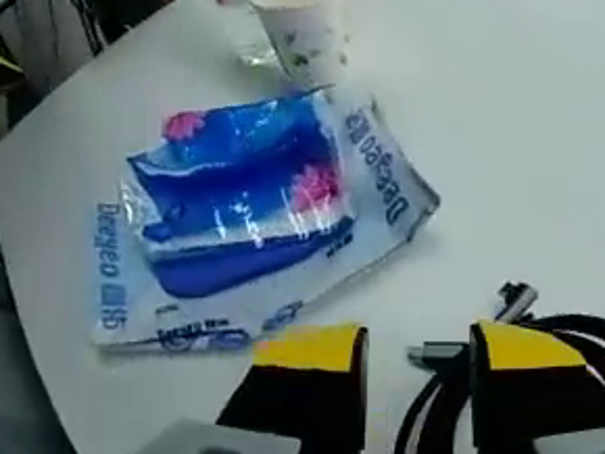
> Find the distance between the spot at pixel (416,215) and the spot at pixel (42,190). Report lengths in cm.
33.7 cm
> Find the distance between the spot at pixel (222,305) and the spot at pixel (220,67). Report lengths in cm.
23.7 cm
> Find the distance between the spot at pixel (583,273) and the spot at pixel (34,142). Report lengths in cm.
50.5 cm
